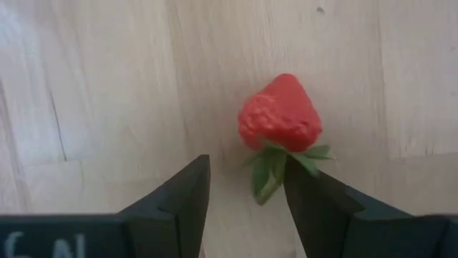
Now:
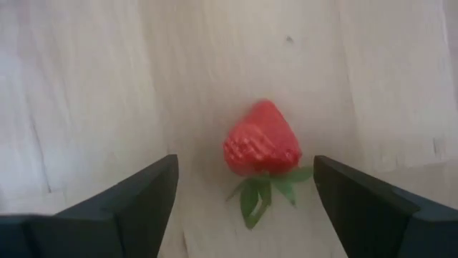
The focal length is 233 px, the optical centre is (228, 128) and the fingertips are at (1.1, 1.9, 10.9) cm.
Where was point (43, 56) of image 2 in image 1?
[58, 19]
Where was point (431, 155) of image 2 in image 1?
out of view
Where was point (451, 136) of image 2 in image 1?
out of view
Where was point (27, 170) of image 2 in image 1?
[44, 138]
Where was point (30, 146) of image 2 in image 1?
[46, 114]
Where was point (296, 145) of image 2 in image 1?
[316, 121]
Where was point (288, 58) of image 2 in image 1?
[317, 31]
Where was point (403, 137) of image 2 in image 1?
[436, 122]
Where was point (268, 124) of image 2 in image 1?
[286, 97]
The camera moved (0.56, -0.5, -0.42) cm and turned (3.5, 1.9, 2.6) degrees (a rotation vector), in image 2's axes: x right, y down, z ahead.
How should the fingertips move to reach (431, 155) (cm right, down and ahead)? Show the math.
Match in image 1: out of view, so can't triangulate
Estimated depth ~ 10.9 cm
Right of the camera = (x - centre x) * depth / focal length = (431 - 228) * 10.9 / 233 = 9.5 cm
Down from the camera = (y - centre y) * depth / focal length = (155 - 128) * 10.9 / 233 = 1.3 cm
Offset = (right, down, depth) - fingertips = (9.5, 1.3, 10.9) - (1.1, 1.9, 10.9) = (8.4, -0.6, 0.0) cm
Between the fingers? no
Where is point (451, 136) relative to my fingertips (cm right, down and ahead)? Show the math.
Match in image 1: out of view, so can't triangulate
Estimated depth ~ 10.8 cm
Right of the camera ~ 10.5 cm
Down from the camera ~ 0.4 cm
Offset = (right, down, depth) - fingertips = (10.5, 0.4, 10.8) - (1.1, 1.9, 10.9) = (9.4, -1.5, -0.1) cm
Between the fingers? no
